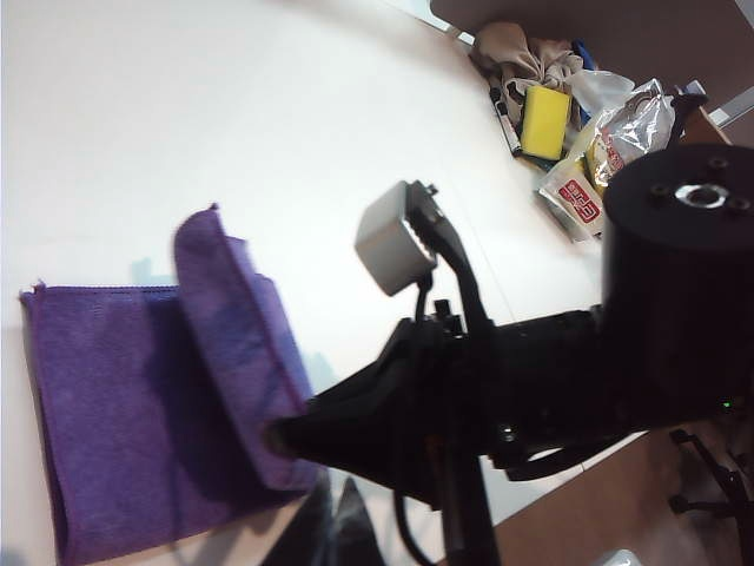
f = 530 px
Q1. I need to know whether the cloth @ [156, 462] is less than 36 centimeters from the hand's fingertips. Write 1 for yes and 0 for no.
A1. 1

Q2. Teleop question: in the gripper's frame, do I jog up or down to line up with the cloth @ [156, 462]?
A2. down

